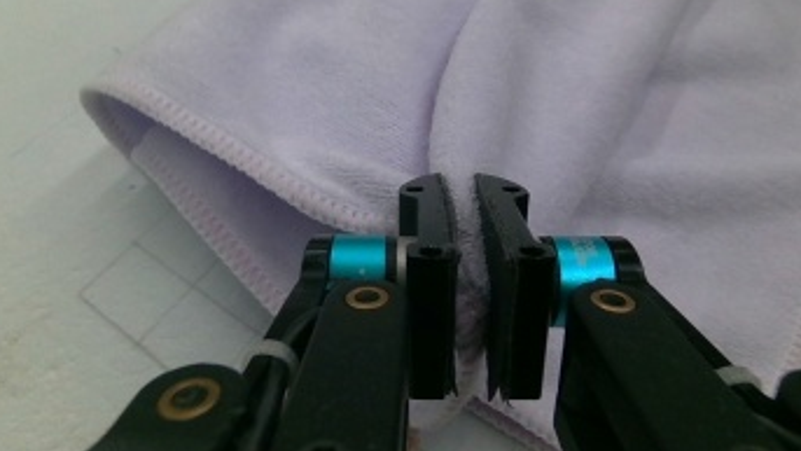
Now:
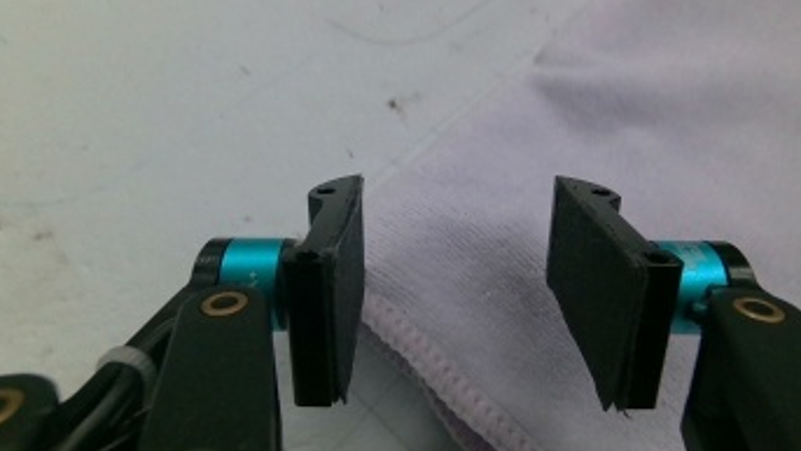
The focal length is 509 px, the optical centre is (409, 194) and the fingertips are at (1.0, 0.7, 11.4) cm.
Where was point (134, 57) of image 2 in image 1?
[1, 50]
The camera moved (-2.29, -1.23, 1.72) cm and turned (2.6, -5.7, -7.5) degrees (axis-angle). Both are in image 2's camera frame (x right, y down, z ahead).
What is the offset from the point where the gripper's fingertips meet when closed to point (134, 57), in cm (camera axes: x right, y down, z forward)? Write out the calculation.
In image 1: (1, 50)
Lens distortion: small
With the camera's turn undone = (1, 50) rotated by (-2.6, 5.7, 7.5) degrees = (101, 39)
Disparity in x = 101 − 134 = -33 px
Pixels from centre = 101 − 409 = -308 px
Depth = (focal length × move right − pixels from centre × move ahead) ÷ disparity = (509 × (-2.29) − (-308) × 1.72) ÷ (-33) = (-1165.61 − (-529.76)) ÷ (-33) = -635.85 ÷ (-33) = 19.3 cm
Right of the camera = (x − centre x) × depth ÷ focal length = (134 − 409) × 19.3 ÷ 509 = -10.4 cm
Down from the camera = (y − centre y) × depth ÷ focal length = (57 − 194) × 19.3 ÷ 509 = -5.2 cm
Offset = (right, down, depth) − fingertips = (-10.4, -5.2, 19.3) − (1.0, 0.7, 11.4) = (-11.4, -5.9, 7.9) cm
Would closing now pinch that exact spot? no
